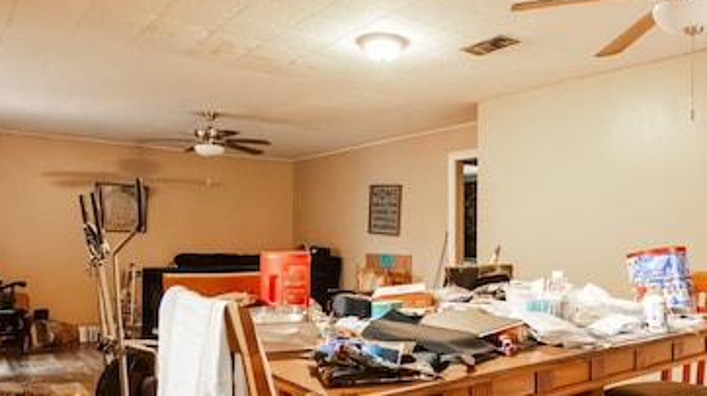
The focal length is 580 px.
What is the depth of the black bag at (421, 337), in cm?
145.1
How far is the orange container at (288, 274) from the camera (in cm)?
196.4
